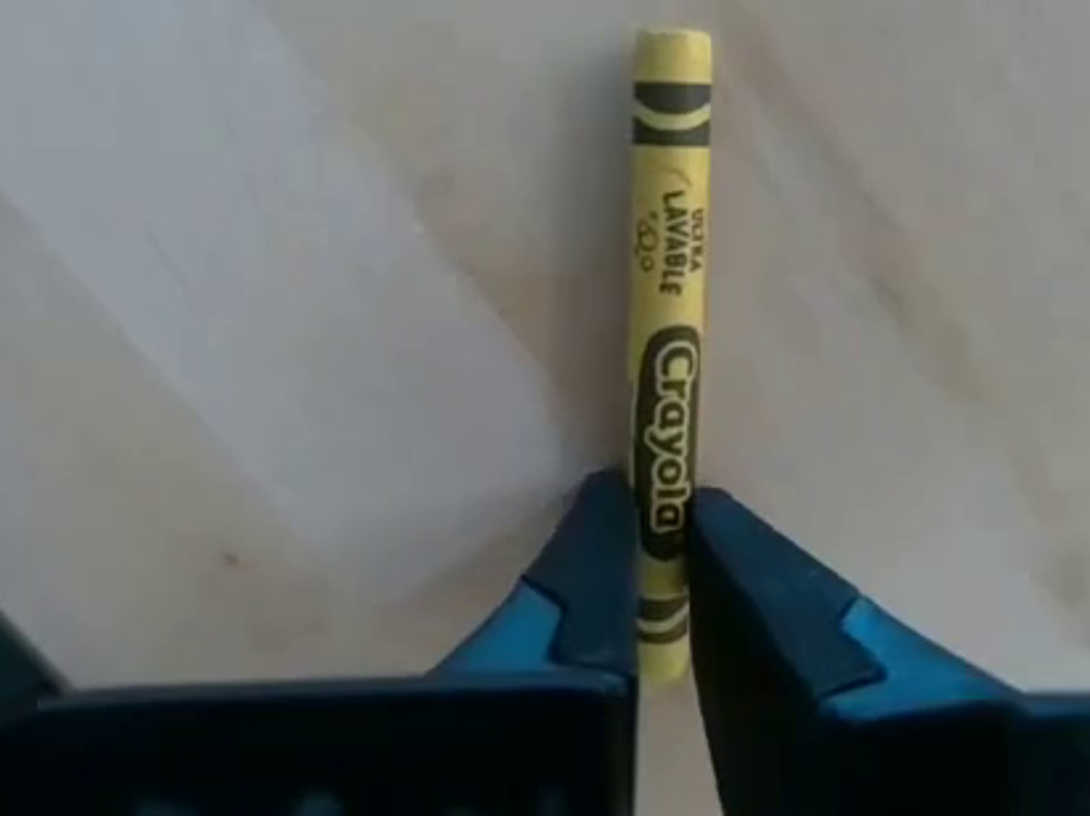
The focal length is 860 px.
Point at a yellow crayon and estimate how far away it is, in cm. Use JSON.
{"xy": [674, 51], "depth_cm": 8.2}
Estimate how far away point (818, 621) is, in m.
0.070
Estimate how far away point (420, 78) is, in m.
0.090
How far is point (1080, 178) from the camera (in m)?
0.087
